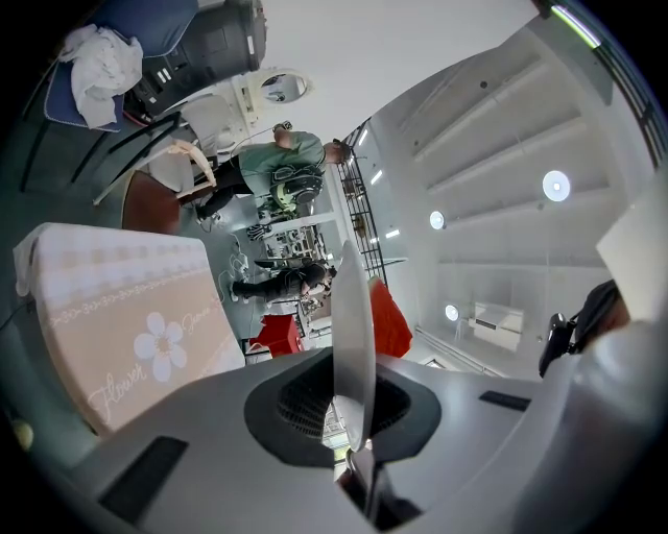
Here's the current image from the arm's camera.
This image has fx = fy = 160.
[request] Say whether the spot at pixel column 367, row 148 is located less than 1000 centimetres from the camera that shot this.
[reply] Yes.
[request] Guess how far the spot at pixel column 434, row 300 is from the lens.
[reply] That's 524.9 centimetres.
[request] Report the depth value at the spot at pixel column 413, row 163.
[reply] 502.2 centimetres.
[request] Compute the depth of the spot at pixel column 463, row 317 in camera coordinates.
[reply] I'd estimate 413.7 centimetres.
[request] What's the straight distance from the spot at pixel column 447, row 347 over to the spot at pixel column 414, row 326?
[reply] Roughly 152.6 centimetres.
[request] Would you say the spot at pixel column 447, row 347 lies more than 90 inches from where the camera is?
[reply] Yes.
